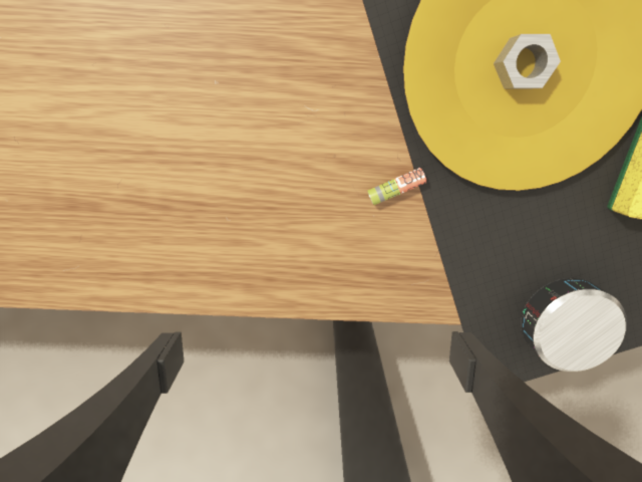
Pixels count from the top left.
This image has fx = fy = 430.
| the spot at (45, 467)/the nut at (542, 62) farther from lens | The nut at (542, 62). |
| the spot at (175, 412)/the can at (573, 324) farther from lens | The spot at (175, 412). |
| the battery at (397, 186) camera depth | 373 mm. |
